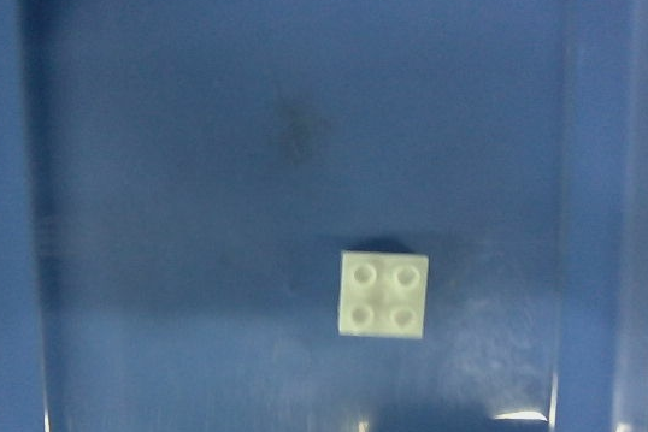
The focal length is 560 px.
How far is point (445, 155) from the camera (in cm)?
23.5
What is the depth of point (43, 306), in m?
0.248
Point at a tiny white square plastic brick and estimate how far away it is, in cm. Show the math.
Position in the image: (382, 301)
Edges: (339, 292), (424, 297)
Size in the image = sqrt((424 - 339)^2 + (297 - 292)^2) = 85 px
Actual size: about 3.5 cm
Distance = focal length * actual size / size in the image = 560 * 3.5 / 85 = 23.1 cm
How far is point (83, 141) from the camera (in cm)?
24.1
